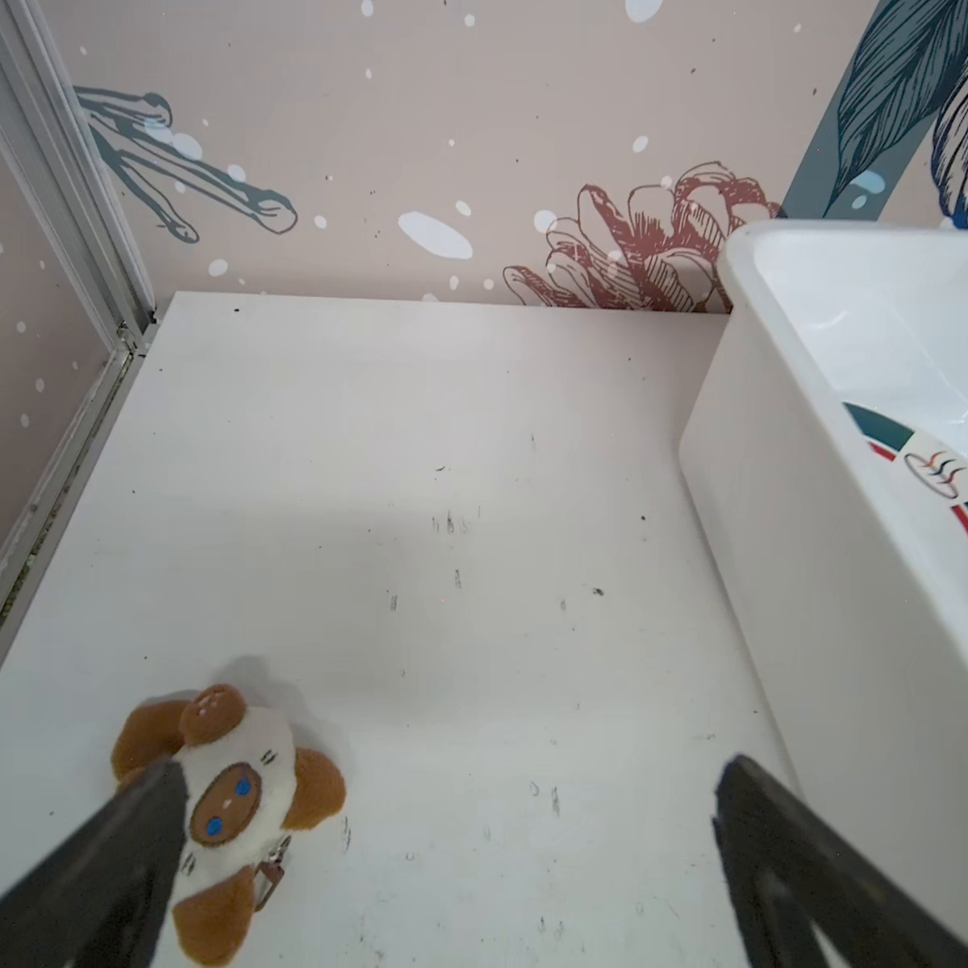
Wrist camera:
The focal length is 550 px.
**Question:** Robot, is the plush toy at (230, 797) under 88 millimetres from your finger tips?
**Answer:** no

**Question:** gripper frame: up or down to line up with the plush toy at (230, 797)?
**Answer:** down

